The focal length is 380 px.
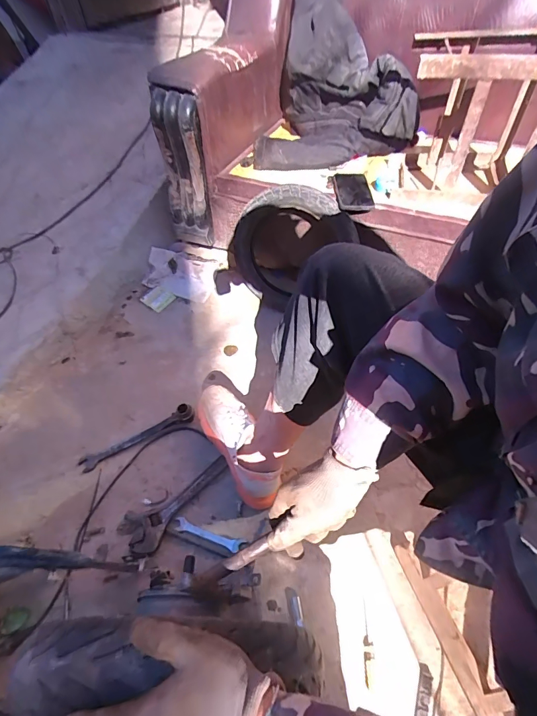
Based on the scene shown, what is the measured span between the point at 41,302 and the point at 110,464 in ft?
1.70

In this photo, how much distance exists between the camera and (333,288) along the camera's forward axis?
478mm

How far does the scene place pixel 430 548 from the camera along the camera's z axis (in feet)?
1.24

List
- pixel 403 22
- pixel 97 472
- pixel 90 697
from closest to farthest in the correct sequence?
1. pixel 90 697
2. pixel 97 472
3. pixel 403 22

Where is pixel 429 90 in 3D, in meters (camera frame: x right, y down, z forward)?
(0.425, -0.705, 1.004)

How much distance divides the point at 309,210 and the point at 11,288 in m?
0.87

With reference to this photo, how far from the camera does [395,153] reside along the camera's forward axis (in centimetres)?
100.4

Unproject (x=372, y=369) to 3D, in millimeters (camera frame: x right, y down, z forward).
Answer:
(118, 13, 431)

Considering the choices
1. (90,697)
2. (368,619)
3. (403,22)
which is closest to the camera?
(90,697)

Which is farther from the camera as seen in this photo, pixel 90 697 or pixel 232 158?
pixel 232 158

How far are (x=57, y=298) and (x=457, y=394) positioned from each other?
1029 mm

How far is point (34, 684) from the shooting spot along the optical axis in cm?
35.9

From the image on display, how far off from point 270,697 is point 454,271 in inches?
15.55

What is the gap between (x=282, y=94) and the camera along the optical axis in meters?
1.08

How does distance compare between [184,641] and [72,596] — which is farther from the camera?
[72,596]

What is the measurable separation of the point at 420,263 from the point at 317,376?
525 mm

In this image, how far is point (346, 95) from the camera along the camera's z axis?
3.253ft

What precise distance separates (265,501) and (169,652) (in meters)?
0.42

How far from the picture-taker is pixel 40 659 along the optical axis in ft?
1.22

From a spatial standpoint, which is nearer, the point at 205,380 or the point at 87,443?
the point at 87,443

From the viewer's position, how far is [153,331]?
3.627 feet

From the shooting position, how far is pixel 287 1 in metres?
0.93

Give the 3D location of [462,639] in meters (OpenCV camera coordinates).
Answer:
(0.307, 0.446, 0.603)
